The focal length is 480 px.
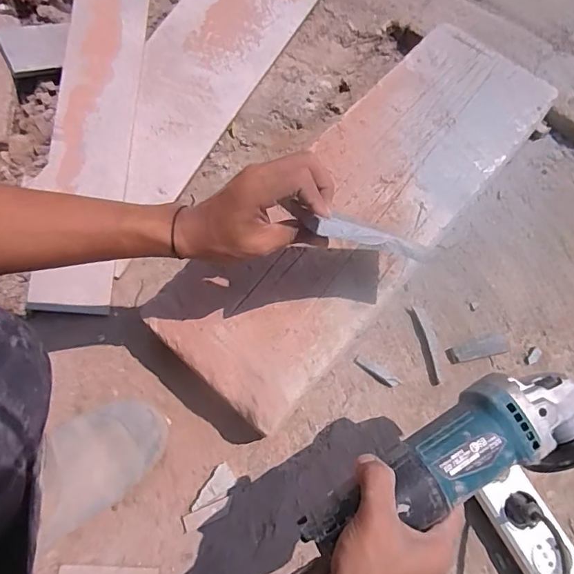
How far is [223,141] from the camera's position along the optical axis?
0.737m

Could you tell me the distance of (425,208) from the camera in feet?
1.920

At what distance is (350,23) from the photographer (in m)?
0.786

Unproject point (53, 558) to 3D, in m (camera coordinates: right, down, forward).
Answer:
(-0.259, 0.301, 0.536)

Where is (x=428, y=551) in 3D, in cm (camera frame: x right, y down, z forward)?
(9.6, 18.0, 32.5)

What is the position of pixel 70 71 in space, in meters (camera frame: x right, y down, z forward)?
(-0.309, -0.308, 0.685)

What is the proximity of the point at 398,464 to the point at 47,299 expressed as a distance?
48.9cm

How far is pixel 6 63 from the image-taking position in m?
0.678

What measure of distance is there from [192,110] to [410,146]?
1.080ft

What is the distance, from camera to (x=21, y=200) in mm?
374

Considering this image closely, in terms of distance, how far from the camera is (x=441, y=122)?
631mm

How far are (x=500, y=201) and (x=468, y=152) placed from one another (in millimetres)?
134

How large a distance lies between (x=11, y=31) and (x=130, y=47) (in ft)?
0.553

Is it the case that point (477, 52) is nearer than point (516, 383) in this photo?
No

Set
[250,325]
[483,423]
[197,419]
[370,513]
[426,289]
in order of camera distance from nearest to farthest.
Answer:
1. [370,513]
2. [483,423]
3. [250,325]
4. [197,419]
5. [426,289]

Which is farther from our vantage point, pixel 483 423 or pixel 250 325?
pixel 250 325

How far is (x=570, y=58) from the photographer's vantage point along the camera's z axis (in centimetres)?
74.4

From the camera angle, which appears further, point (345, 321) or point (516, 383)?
point (345, 321)

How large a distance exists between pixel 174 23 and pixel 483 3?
0.509m

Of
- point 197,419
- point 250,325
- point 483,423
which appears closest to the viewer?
point 483,423

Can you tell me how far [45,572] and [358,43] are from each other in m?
0.843

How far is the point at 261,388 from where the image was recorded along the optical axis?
0.511m

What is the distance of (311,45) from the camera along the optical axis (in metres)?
0.779
